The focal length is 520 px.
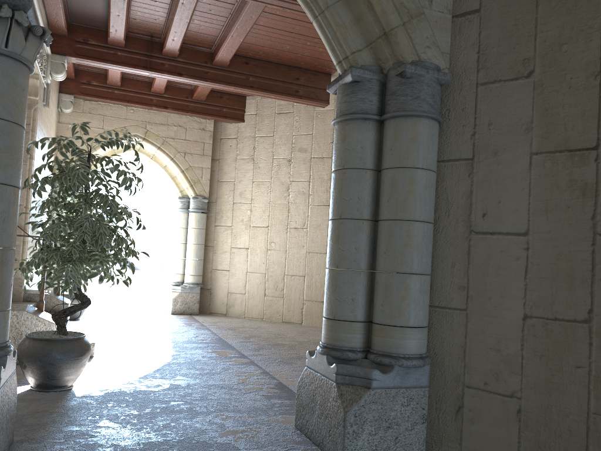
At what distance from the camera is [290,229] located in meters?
7.47

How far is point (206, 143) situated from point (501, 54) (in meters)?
6.02

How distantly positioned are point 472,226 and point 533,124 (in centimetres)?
49

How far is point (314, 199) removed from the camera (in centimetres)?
734

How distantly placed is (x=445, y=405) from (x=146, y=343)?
336 centimetres

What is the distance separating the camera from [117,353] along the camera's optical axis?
14.3 ft

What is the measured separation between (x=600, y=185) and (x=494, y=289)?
58cm

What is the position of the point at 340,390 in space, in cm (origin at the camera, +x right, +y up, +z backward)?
(17, -60, -223)

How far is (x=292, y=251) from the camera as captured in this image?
24.4 ft

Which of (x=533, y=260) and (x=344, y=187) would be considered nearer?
(x=533, y=260)

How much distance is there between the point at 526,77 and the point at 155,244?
8.00 m

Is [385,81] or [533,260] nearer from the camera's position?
[533,260]

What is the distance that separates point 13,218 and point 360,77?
1560 millimetres

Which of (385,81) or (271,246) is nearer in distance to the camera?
(385,81)

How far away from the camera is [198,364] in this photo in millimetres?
4109

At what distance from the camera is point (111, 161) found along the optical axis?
3.11m

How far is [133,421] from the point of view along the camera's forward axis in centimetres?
260

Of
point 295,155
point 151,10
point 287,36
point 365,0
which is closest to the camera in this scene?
point 365,0

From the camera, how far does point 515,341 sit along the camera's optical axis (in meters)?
2.17

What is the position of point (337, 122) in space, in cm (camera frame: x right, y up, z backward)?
(17, 60, -247)

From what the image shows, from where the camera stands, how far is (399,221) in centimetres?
228

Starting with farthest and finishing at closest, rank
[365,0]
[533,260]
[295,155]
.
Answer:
[295,155]
[365,0]
[533,260]

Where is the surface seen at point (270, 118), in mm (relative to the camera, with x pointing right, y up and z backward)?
(-447, 1936, -7697)
